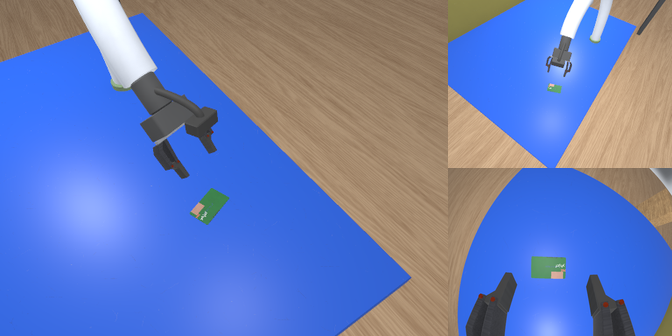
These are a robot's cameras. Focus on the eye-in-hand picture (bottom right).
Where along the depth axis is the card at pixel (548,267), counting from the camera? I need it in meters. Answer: Approx. 0.247 meters
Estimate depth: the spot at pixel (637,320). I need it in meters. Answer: Approx. 0.277 meters
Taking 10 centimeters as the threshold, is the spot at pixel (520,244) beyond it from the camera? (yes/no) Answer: Yes
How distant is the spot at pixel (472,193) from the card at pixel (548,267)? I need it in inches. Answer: Approx. 68.2 inches
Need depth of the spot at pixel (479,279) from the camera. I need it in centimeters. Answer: Approx. 21.7 centimeters
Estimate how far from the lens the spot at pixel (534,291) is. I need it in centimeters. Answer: Approx. 23.8 centimeters
